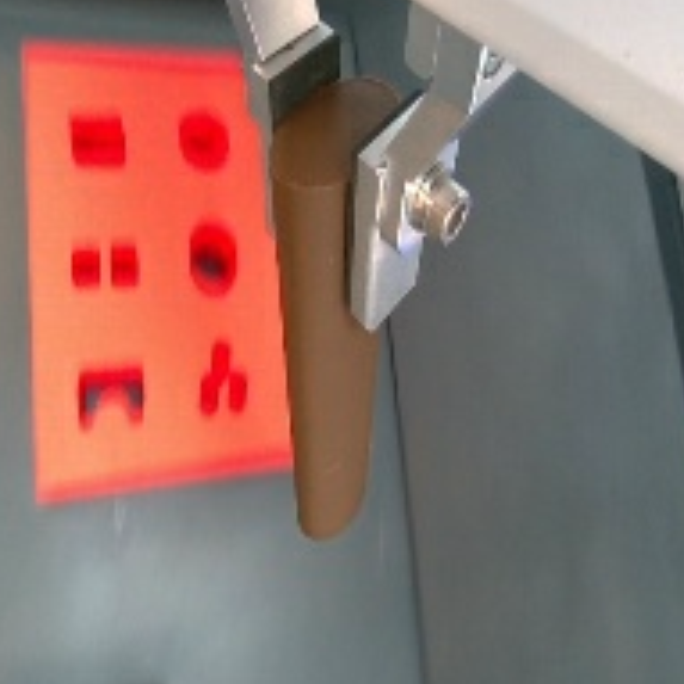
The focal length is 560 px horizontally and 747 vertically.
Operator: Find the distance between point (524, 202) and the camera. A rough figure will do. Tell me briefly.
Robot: I'd estimate 444 millimeters.
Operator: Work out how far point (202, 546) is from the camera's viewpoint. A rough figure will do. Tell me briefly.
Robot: Depth: 412 millimeters.
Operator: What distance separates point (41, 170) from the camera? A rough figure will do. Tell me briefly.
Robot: It's 366 millimeters away.
